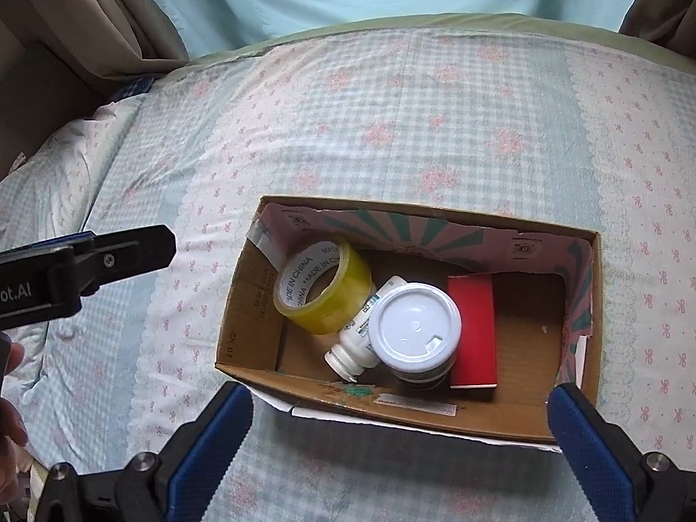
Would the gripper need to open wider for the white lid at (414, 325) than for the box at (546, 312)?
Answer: no
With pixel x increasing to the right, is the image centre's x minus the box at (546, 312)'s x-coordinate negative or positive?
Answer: negative
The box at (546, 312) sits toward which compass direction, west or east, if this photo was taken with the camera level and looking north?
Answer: east
